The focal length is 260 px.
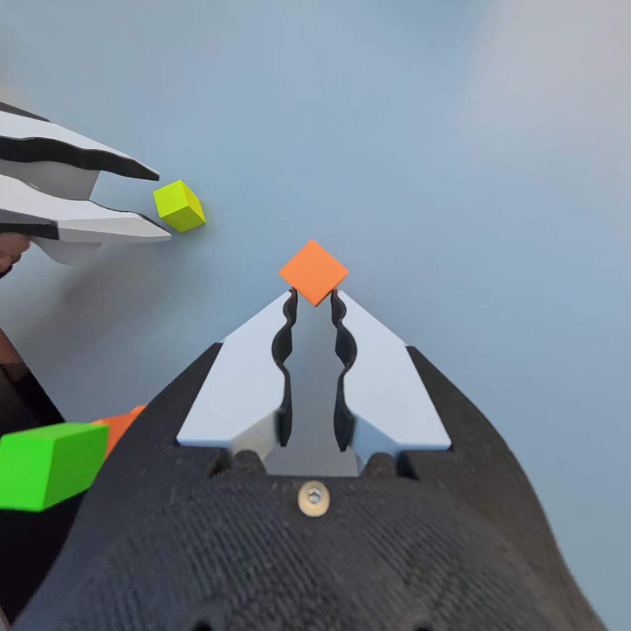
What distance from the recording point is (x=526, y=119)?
20.8cm

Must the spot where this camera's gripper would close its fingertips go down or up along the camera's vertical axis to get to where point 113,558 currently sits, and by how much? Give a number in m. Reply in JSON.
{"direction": "down", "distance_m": 0.054}

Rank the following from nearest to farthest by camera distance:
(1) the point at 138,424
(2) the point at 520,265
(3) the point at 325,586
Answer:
(3) the point at 325,586 → (1) the point at 138,424 → (2) the point at 520,265

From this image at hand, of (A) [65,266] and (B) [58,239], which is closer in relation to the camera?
(B) [58,239]

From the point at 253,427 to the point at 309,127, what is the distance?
0.850 feet

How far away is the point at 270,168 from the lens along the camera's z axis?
9.17 inches

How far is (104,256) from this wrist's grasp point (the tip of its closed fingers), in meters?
0.21

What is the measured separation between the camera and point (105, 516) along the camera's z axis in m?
0.05

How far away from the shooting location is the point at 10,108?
0.550ft

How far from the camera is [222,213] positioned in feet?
0.76

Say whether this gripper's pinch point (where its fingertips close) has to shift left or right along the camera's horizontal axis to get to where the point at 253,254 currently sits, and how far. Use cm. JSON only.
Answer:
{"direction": "left", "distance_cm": 5.1}

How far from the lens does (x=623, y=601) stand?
0.15 metres

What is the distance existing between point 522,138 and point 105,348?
37.5 cm

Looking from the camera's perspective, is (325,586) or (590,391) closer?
(325,586)

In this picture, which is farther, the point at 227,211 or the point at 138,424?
the point at 227,211

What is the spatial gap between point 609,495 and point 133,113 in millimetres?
485

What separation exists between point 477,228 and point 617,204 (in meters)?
0.09

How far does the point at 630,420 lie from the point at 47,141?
40.7cm

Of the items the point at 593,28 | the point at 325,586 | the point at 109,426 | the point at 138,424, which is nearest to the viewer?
the point at 325,586

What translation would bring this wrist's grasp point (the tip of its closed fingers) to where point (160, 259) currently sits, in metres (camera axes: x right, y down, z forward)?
(-0.135, -0.034, 0.078)

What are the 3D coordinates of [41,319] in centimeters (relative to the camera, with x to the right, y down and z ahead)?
(-24.3, 0.4, 23.5)

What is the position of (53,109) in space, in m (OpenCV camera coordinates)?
(-0.281, -0.220, 0.284)

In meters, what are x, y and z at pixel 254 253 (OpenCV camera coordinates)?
(-0.050, -0.051, 0.219)

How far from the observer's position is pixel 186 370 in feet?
0.27

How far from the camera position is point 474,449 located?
62mm

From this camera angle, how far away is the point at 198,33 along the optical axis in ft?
0.91

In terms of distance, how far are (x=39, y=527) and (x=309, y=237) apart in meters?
0.30
